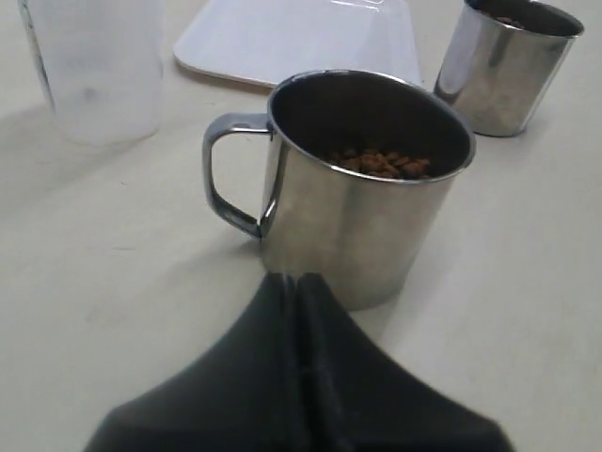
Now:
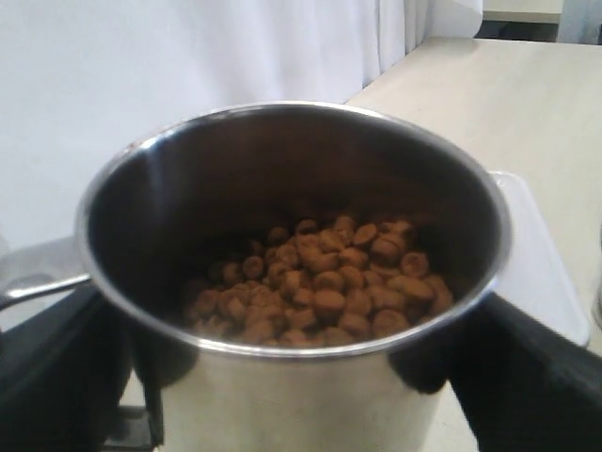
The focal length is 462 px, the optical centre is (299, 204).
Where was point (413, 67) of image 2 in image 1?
out of view
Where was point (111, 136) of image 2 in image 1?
out of view
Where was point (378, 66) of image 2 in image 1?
out of view
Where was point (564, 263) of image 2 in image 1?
[426, 60]
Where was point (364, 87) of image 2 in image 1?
out of view
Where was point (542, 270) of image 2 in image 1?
[403, 57]
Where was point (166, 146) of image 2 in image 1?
moved
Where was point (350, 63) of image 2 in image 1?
out of view
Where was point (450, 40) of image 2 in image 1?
out of view
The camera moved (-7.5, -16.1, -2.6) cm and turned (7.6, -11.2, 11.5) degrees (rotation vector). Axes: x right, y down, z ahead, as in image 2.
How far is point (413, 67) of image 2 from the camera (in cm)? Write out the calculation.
Match in image 1: out of view, so can't triangulate
Estimated depth ≈ 92.1 cm
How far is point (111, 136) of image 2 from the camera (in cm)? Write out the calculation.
Match in image 1: out of view, so can't triangulate
Estimated depth ≈ 46.1 cm
